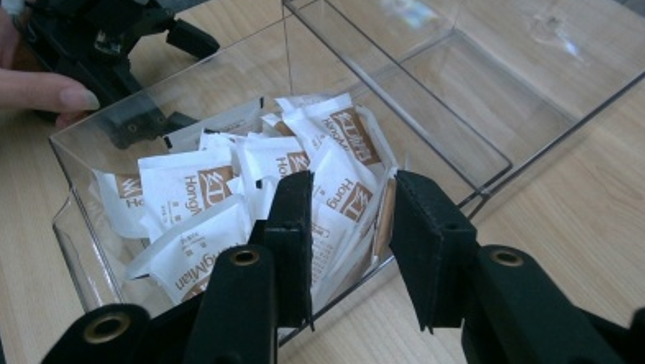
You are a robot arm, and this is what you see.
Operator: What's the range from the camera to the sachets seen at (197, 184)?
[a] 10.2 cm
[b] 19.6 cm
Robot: [b] 19.6 cm
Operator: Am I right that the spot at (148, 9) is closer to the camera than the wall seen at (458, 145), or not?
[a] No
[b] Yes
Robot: [a] No
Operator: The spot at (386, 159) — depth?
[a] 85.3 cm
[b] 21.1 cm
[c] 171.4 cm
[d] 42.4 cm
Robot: [b] 21.1 cm
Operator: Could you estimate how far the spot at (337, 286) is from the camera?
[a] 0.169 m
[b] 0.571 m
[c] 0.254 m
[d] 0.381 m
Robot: [a] 0.169 m
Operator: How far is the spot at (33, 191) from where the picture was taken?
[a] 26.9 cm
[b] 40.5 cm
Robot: [a] 26.9 cm
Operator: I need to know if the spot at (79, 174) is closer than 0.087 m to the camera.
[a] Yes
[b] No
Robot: [b] No
